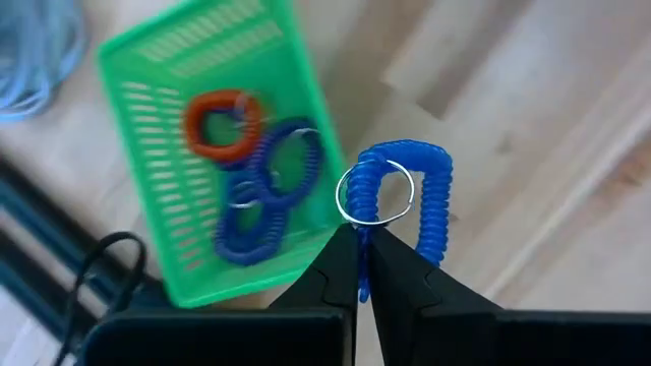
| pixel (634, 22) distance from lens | 6.7 inches. |
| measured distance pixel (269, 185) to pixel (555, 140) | 6.6 inches. |
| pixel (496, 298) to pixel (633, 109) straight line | 5.0 inches. |
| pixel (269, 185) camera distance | 7.9 inches. |
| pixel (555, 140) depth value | 7.2 inches. |
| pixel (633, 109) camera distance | 6.8 inches. |
